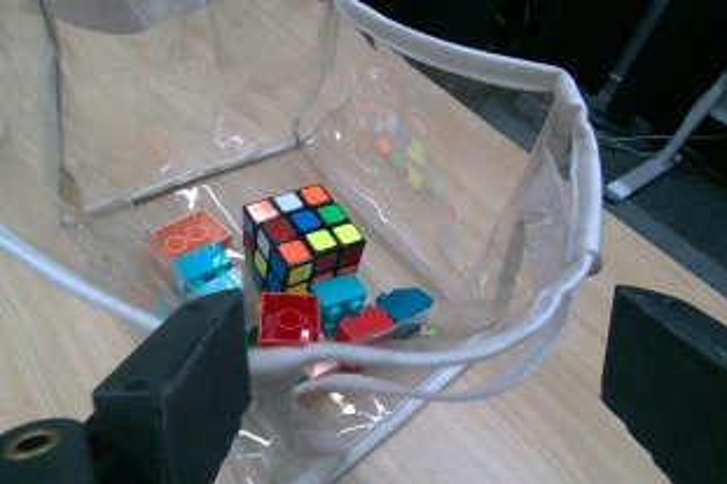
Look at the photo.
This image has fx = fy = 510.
### Estimate the camera's range to the colour-tiled puzzle cube at column 302, row 239. Measure in millimetres. Digits only.
301

### Determine the physical width of the colour-tiled puzzle cube at column 302, row 239. Measure in millimetres. Digits only.
68

